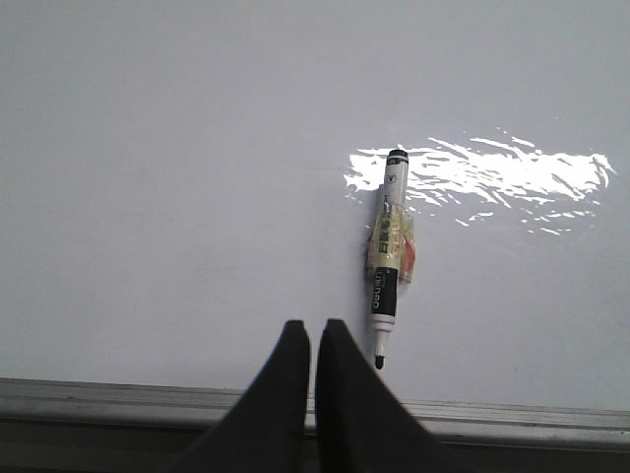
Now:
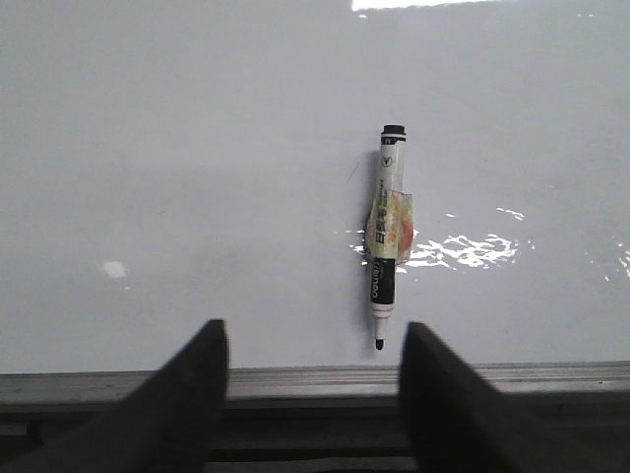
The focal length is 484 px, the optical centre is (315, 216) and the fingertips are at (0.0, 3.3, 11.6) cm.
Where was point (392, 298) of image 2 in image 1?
[394, 311]
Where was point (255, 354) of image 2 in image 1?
[242, 373]
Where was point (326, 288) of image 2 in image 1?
[324, 307]
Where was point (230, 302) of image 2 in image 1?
[224, 312]
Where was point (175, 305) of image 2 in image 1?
[164, 312]
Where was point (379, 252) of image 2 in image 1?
[382, 261]
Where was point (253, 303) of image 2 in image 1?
[248, 315]
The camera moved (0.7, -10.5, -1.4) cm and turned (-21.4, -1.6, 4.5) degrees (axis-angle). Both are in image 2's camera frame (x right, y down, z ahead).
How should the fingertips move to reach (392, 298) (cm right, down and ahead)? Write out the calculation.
Match in image 1: (394, 311)
Lens distortion: small
Without the rotation = (394, 311) rotated by (21.4, 1.6, -4.5) degrees = (408, 121)
Parallax in y = 121 - 298 = -177 px
Pixels from centre = 121 - 216 = -95 px
Depth = (focal length · move down - pixels from centre · move ahead) / parallax = (484 · (-10.5) - (-95) · (-1.4)) / (-177) = (-5082 - 133) / (-177) = -5215 / (-177) = 29.5 cm
Right of the camera = (x - centre x) · depth / focal length = (392 - 315) · 29.5 / 484 = 4.7 cm
Down from the camera = (y - centre y) · depth / focal length = (298 - 216) · 29.5 / 484 = 5.0 cm
From the fingertips = (right, down, depth) - fingertips = (4.7, 5.0, 29.5) - (0.0, 3.3, 11.6) = (4.7, 1.7, 17.9) cm
Would closing now pinch that exact spot? no
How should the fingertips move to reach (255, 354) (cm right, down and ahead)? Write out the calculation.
Match in image 1: (242, 373)
Lens distortion: small
Without the rotation = (242, 373) rotated by (21.4, 1.6, -4.5) degrees = (264, 191)
Parallax in y = 191 - 354 = -163 px
Pixels from centre = 191 - 216 = -25 px
Depth = (focal length · move down - pixels from centre · move ahead) / parallax = (484 · (-10.5) - (-25) · (-1.4)) / (-163) = (-5082 - 35) / (-163) = -5117 / (-163) = 31.4 cm
Right of the camera = (x - centre x) · depth / focal length = (255 - 315) · 31.4 / 484 = -3.9 cm
Down from the camera = (y - centre y) · depth / focal length = (354 - 216) · 31.4 / 484 = 9.0 cm
From the fingertips = (right, down, depth) - fingertips = (-3.9, 9.0, 31.4) - (0.0, 3.3, 11.6) = (-3.9, 5.7, 19.8) cm
Would closing now pinch that exact spot? no
